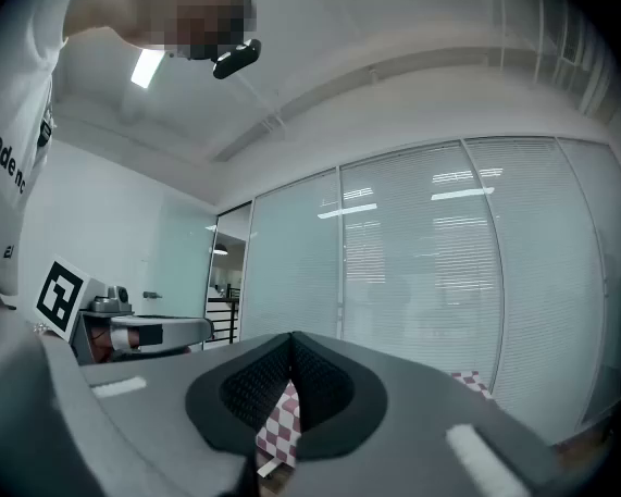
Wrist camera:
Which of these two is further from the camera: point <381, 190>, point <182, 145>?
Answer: point <182, 145>
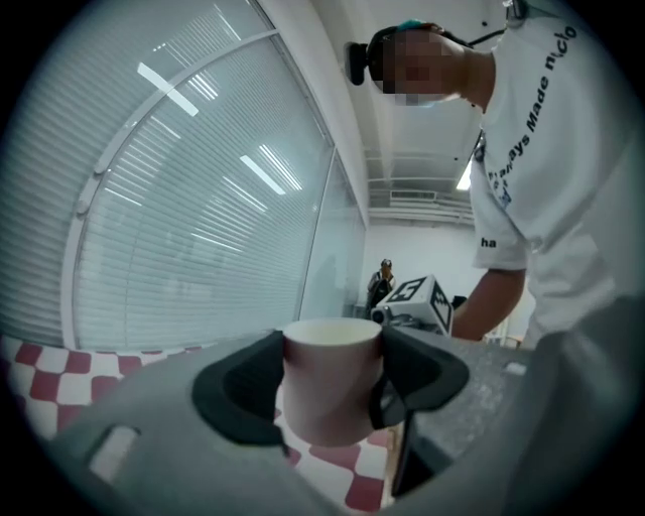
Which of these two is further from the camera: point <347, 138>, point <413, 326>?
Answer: point <347, 138>
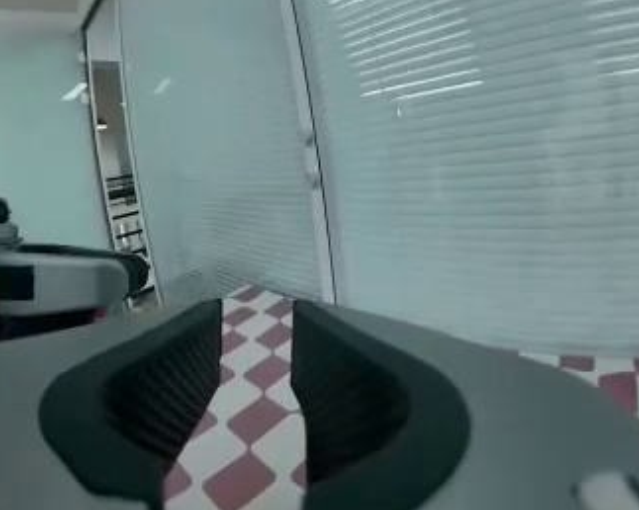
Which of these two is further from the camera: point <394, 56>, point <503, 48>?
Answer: point <394, 56>
